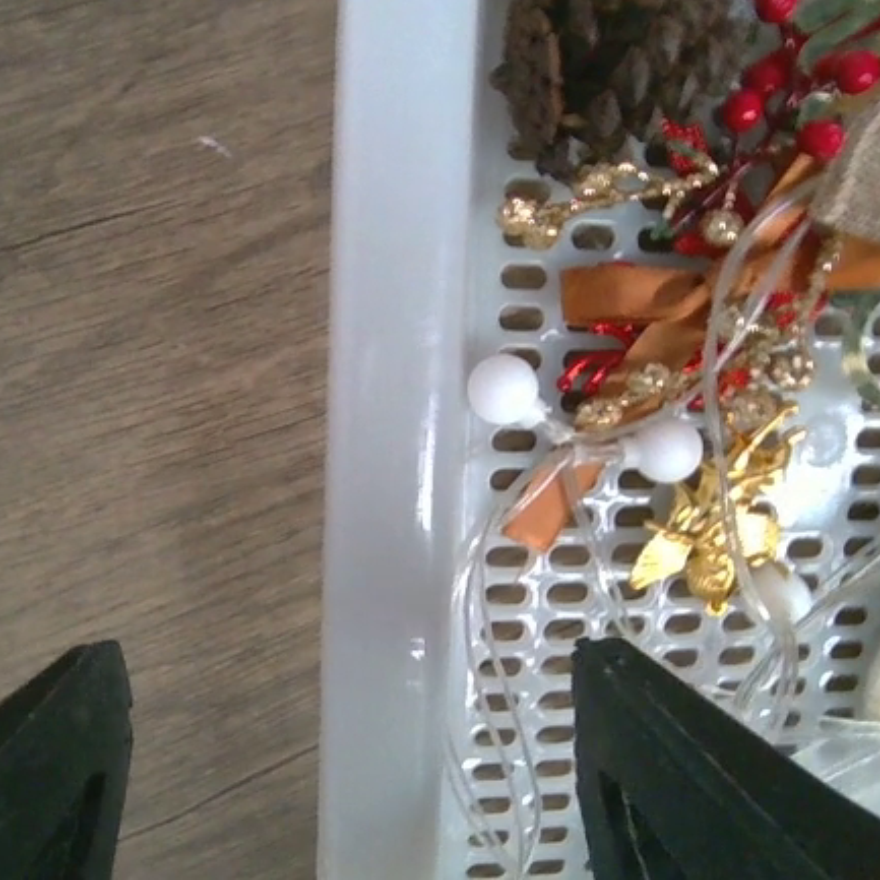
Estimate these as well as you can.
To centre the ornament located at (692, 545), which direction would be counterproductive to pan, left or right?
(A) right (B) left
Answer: (B) left
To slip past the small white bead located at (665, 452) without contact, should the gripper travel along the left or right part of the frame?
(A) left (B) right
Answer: (A) left
